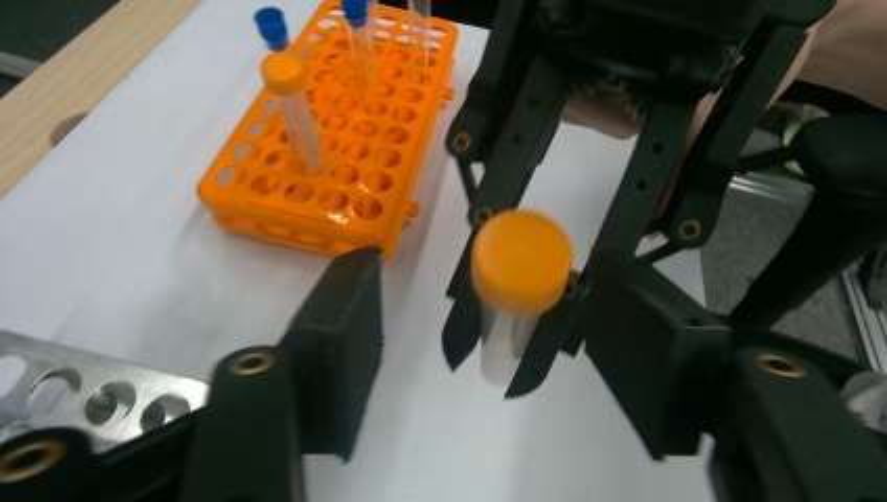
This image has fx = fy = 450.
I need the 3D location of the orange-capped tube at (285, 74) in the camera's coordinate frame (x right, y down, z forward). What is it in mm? [-76, -86, 219]
